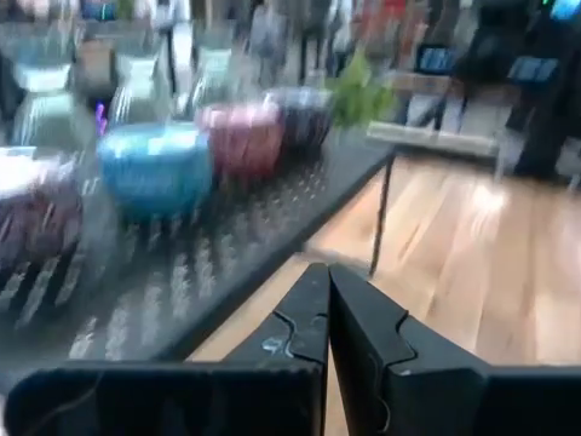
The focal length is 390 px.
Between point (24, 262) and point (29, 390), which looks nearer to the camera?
point (29, 390)

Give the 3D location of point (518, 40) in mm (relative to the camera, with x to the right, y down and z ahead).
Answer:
(294, -229, 502)

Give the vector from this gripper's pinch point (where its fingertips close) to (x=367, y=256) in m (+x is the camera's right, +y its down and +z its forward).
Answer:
(0.076, 0.023, 0.334)

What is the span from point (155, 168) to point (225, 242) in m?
0.056

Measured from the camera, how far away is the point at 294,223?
0.222 metres

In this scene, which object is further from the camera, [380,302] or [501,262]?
[501,262]

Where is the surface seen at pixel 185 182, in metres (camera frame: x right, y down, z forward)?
(-0.059, -0.020, 0.221)

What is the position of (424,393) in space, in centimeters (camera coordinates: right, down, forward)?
(1.6, 2.1, 4.6)

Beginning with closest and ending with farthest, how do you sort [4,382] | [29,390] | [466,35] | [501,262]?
[29,390]
[4,382]
[501,262]
[466,35]

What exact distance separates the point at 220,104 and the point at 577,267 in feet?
1.379

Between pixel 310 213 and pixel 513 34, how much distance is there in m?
0.449

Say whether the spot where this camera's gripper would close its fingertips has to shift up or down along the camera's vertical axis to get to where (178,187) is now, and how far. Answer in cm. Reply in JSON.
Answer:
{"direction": "up", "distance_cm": 3.7}

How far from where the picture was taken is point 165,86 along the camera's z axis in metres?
0.319

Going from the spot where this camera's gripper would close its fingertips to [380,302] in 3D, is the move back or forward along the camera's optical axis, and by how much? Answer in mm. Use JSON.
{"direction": "back", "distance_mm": 30}

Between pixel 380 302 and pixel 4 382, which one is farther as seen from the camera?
pixel 4 382

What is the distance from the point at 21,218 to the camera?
172 millimetres

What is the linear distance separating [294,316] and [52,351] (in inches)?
4.26

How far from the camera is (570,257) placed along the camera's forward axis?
17.64 inches

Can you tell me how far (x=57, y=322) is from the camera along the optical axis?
14.8cm

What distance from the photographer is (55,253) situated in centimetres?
18.4

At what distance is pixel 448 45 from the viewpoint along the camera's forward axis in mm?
528

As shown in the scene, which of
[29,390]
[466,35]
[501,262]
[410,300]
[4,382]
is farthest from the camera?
[466,35]

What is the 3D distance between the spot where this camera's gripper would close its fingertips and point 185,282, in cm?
8.5

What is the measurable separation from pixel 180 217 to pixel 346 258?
9.82 inches

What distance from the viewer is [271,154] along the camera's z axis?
0.901 feet

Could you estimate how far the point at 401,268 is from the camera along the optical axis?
425 mm

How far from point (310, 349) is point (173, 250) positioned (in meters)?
0.147
